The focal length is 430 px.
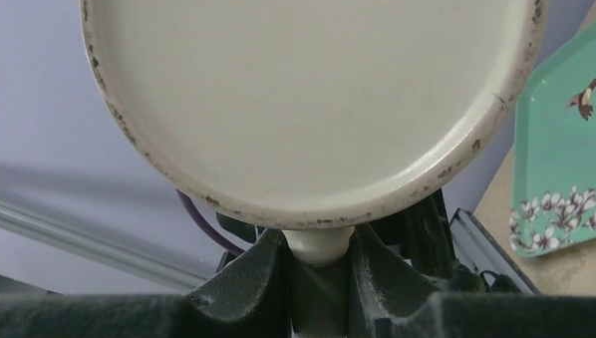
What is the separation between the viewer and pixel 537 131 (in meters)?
0.595

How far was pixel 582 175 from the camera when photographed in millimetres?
480

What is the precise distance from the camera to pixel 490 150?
26.97 inches

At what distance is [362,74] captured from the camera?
0.277 feet

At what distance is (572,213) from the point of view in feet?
1.549

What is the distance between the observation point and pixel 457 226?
712mm

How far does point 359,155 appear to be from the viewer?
8.6 centimetres

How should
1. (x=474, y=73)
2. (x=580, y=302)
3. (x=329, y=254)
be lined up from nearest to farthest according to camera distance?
1. (x=580, y=302)
2. (x=474, y=73)
3. (x=329, y=254)

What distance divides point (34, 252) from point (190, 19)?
972mm

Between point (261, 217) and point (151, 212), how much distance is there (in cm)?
70.2

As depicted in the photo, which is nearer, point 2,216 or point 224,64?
point 224,64

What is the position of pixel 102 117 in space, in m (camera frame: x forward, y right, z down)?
(0.700, -0.307, -0.082)

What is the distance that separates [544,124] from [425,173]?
60.2 centimetres

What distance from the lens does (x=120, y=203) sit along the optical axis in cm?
74.3

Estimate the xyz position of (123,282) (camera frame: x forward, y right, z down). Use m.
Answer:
(0.848, -0.335, 0.218)

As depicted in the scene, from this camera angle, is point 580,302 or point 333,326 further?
point 333,326

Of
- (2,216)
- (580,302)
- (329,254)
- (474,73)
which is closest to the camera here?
(580,302)

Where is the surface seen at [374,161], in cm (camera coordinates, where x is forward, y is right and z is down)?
(8.5, 1.5, -0.2)

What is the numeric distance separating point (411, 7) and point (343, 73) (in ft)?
0.060

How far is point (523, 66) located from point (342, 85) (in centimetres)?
3.5

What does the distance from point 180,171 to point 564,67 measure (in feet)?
2.153

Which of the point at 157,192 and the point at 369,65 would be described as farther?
the point at 157,192

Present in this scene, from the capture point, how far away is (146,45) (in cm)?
9.0
